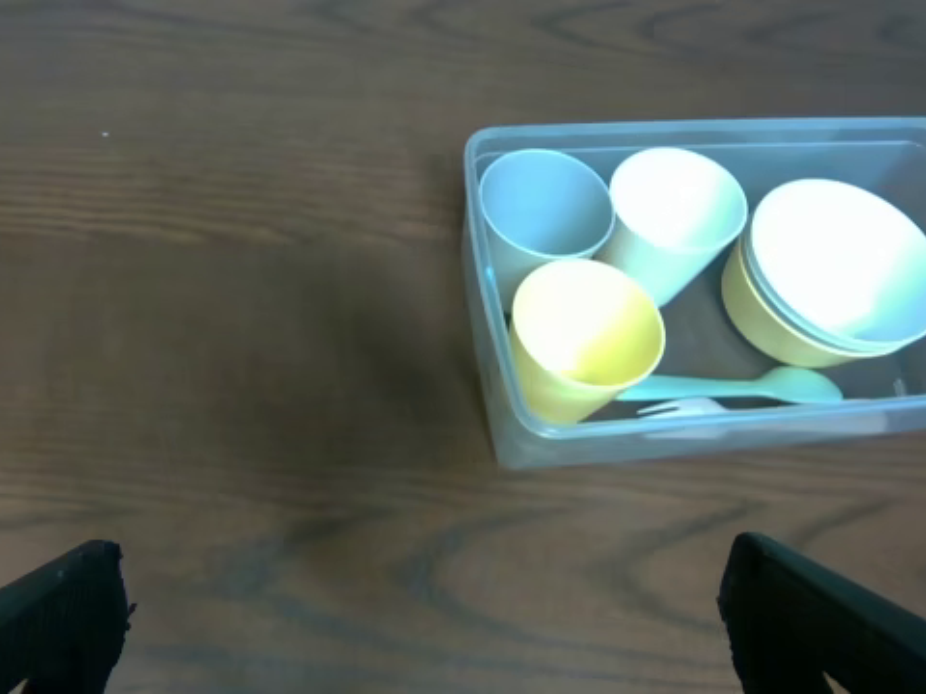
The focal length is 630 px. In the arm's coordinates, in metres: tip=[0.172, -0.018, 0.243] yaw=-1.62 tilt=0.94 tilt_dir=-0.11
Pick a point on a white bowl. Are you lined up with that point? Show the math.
White bowl: at (845, 266)
Going straight down, the gripper lands at: (365, 642)
Offset right in the picture ~ 0.303 m
Offset up in the picture ~ 0.224 m
Picture right, in the arm's axes = (cos(yaw), sin(yaw)) = (cos(-1.62), sin(-1.62)) = (-0.049, -0.999)
Picture up, in the arm's axes = (-sin(yaw), cos(yaw)) = (0.999, -0.049)
Move = offset right * picture right + offset up * picture up = 0.303 * (-0.049, -0.999) + 0.224 * (0.999, -0.049) = (0.209, -0.314) m
Goal = tip + move = (0.172, -0.018) + (0.209, -0.314) = (0.381, -0.332) m
Distance to move = sqrt(0.209**2 + (-0.314)**2) = 0.377 m
Lined up (within 0.02 m)? 0.377 >= 0.02, so no
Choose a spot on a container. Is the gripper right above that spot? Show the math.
Container: at (911, 401)
Going straight down, the gripper lands at: (365, 642)
Offset right in the picture ~ 0.255 m
Offset up in the picture ~ 0.103 m
Picture right, in the arm's axes = (cos(yaw), sin(yaw)) = (cos(-1.62), sin(-1.62)) = (-0.049, -0.999)
Picture up, in the arm's axes = (-sin(yaw), cos(yaw)) = (0.999, -0.049)
Move = offset right * picture right + offset up * picture up = 0.255 * (-0.049, -0.999) + 0.103 * (0.999, -0.049) = (0.090, -0.260) m
Goal = tip + move = (0.172, -0.018) + (0.090, -0.260) = (0.262, -0.278) m
Distance to move = sqrt(0.090**2 + (-0.260)**2) = 0.275 m
Lined up (within 0.02 m)? 0.275 >= 0.02, so no
